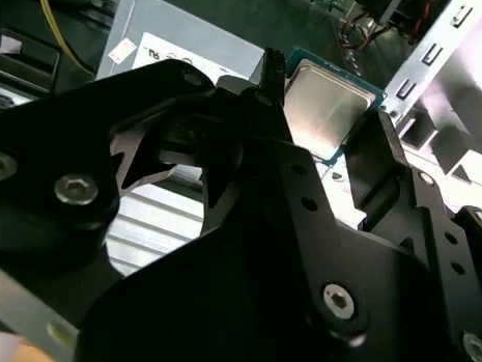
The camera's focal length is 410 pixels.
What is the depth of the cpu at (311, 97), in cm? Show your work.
Real span ~ 3.1 cm
Opposite edges: (287, 80), (353, 127)
Apparent span = sqrt((353 - 287)**2 + (127 - 80)**2) = 81 px
Distance from the camera = focal length * real span / apparent span = 410 * 3.1 / 81 = 15.7 cm
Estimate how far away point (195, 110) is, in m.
0.106
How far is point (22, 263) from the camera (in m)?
0.063
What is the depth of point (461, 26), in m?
0.193
